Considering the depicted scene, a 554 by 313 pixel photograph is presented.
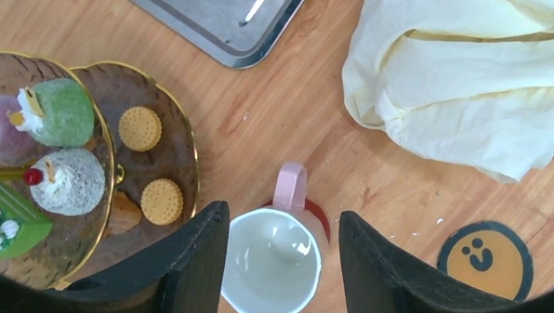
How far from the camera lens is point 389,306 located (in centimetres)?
7.3

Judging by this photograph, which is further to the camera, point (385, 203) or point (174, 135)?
point (174, 135)

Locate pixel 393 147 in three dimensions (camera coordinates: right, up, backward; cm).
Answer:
(11.3, 0.9, -38.7)

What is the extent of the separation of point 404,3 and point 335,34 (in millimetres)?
101

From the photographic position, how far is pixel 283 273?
325 millimetres

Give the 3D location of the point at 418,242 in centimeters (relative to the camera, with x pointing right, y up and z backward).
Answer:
(13.6, -8.3, -37.8)

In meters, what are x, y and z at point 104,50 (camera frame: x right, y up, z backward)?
(-0.197, 0.121, -0.464)

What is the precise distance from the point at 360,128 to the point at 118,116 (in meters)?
0.268

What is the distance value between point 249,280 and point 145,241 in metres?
0.173

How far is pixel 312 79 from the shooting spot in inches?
16.06

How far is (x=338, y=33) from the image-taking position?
0.404 m

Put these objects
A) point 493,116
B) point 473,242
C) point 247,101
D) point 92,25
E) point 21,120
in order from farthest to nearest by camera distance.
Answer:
point 92,25 > point 247,101 > point 473,242 > point 21,120 > point 493,116

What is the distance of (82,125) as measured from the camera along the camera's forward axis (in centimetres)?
31.1

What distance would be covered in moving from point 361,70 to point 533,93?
0.432 feet

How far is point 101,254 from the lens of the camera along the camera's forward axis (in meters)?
0.447

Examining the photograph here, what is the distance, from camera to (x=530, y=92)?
280mm

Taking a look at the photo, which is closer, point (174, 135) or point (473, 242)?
point (473, 242)

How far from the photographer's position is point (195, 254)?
9.6cm

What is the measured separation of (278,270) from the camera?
328mm

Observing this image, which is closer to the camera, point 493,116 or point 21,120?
point 493,116

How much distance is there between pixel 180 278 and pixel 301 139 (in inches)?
13.05

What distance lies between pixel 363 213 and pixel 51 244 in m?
0.281

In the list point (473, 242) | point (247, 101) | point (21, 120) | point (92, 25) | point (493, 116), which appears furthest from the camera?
point (92, 25)
